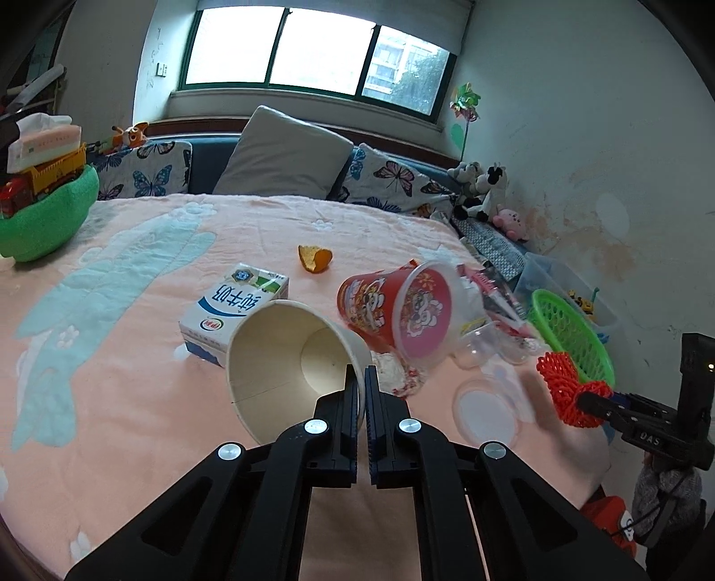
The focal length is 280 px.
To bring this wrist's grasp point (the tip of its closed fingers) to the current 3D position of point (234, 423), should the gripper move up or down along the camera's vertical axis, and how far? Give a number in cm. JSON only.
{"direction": "down", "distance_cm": 5.9}

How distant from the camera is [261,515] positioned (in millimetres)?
44

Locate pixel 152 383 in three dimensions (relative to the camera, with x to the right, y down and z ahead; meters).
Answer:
(-0.181, 0.070, 0.187)

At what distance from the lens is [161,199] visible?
0.460 meters

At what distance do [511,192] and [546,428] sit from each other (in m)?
1.414

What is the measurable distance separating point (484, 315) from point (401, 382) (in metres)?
0.148

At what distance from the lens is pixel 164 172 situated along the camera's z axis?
88.9cm

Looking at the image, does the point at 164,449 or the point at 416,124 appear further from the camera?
the point at 416,124

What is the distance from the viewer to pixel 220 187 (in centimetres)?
101.8

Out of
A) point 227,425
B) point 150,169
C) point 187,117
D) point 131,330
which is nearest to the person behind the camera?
point 227,425

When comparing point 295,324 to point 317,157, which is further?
point 317,157

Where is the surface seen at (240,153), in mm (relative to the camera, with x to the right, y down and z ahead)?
(-498, -645, 979)

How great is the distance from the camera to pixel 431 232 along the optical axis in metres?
0.608

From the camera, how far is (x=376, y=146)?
146.6 cm

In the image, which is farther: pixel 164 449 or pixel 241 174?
pixel 241 174

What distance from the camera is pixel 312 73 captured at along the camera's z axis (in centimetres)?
145.2

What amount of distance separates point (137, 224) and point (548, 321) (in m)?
0.884

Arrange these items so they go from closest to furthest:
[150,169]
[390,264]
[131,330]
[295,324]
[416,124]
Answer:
[295,324] → [131,330] → [390,264] → [150,169] → [416,124]

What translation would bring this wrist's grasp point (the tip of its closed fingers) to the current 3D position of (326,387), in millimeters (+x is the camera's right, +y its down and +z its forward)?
(-18, 17, 35)

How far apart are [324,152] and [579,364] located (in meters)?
1.206

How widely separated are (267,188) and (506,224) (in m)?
1.122

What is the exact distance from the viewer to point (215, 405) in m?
0.194

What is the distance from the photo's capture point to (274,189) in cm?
103.7

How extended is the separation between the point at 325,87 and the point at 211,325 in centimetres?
208.7

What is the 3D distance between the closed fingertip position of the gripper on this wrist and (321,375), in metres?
0.041

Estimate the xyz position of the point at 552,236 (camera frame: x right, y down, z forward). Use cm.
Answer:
(93.3, -32.2, 104.1)

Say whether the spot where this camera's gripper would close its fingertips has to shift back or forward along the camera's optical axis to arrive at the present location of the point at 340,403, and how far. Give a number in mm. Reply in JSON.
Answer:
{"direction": "back", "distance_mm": 34}
